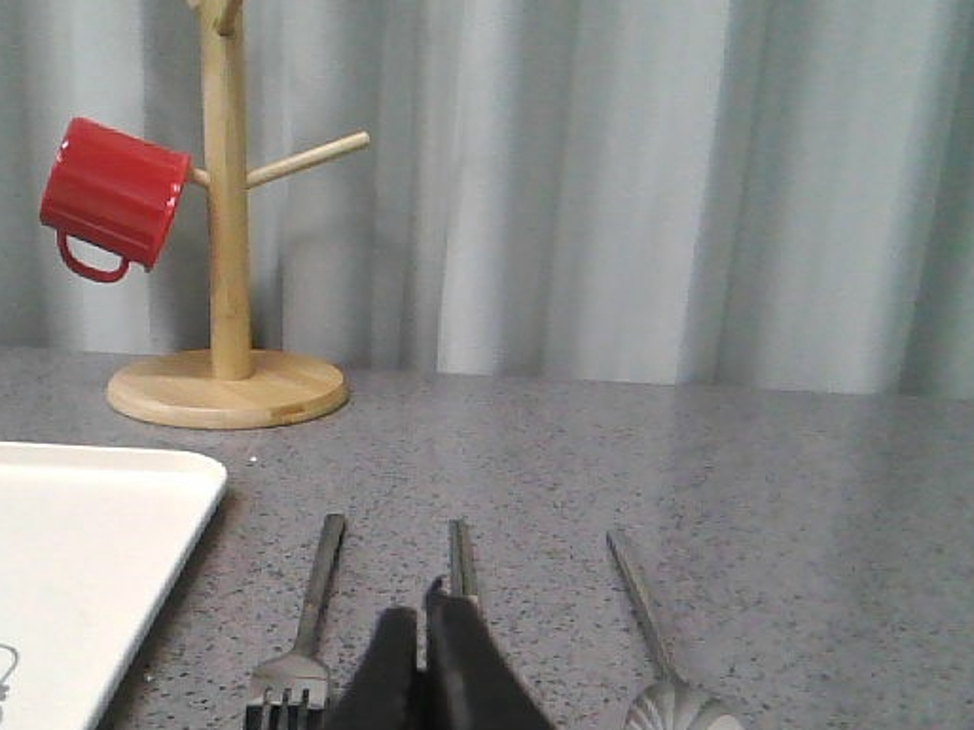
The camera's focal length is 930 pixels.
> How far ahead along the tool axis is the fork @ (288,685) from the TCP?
roughly 0.137 m
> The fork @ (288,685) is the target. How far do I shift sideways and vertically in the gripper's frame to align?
0.041 m to the left, then 0.103 m down
